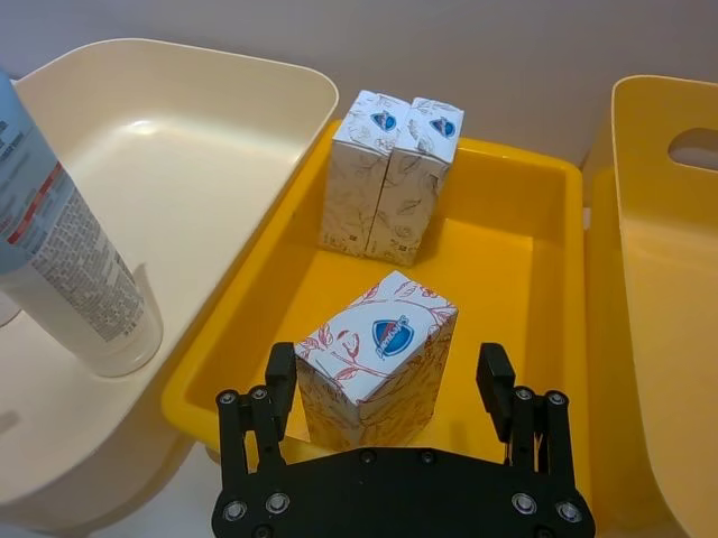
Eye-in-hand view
1. For this image, determine the depth of the spot at pixel (149, 452). (Unit: metres)
0.209
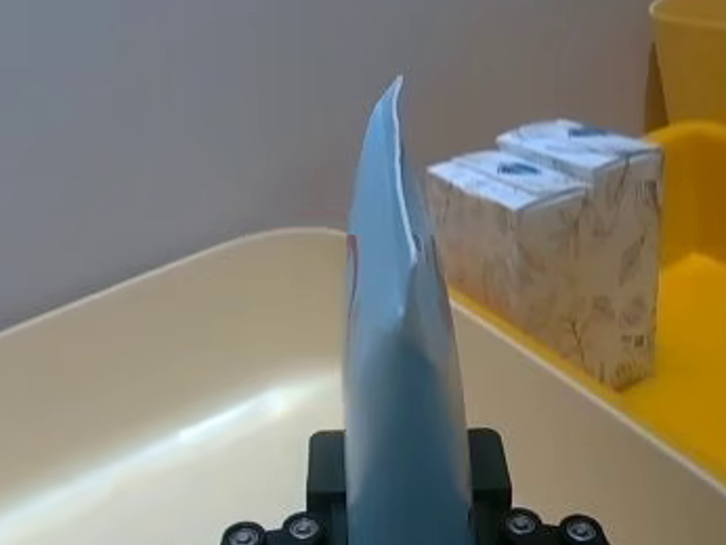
2. For this image, determine the depth of the spot at pixel (443, 537). (Unit: metres)
0.142
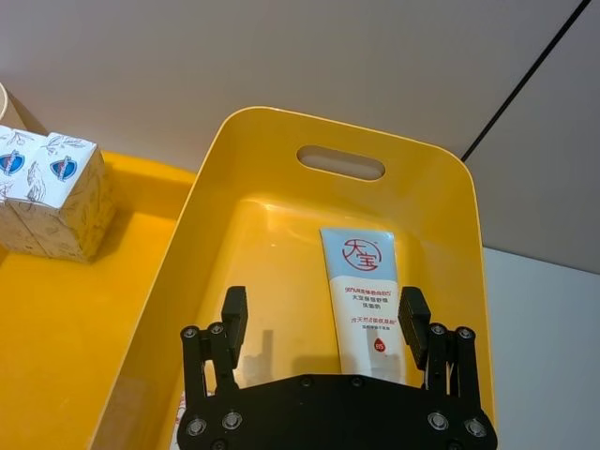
3. For this image, determine the depth of the squeeze tube seen at (365, 298). (Unit: metres)
0.339
